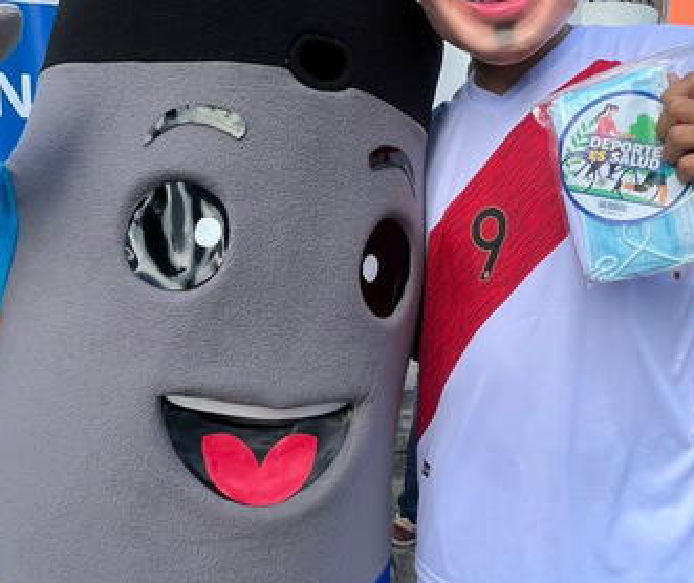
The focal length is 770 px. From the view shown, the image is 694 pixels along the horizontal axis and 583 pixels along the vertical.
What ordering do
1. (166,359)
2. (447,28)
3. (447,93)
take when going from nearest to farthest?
(166,359)
(447,28)
(447,93)

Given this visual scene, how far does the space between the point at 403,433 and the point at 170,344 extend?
3.60 metres

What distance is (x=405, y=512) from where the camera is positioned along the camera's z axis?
3244 millimetres

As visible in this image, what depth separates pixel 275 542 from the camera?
1.03 meters

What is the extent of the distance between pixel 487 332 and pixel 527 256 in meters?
0.13

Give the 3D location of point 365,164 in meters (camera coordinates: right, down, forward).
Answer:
(0.02, -0.18, 1.09)

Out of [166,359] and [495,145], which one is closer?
[166,359]

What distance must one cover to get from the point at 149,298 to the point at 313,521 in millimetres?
376

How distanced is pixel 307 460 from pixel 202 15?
2.02ft

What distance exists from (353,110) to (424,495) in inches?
25.8

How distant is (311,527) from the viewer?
3.47 ft

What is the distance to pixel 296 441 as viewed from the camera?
1064 millimetres

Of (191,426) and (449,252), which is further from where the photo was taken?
(449,252)

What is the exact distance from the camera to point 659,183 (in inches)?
40.1

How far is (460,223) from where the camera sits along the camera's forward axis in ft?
4.06

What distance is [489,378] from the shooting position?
3.96 ft

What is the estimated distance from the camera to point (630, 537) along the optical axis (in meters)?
1.21

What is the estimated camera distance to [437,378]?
4.24 ft

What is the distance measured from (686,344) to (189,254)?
757mm

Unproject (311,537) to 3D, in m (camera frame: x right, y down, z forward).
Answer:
(-0.05, 0.34, 1.06)

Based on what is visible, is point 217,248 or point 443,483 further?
point 443,483

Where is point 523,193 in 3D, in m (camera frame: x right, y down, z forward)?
(0.26, -0.15, 1.20)

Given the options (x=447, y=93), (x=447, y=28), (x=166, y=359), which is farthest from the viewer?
(x=447, y=93)
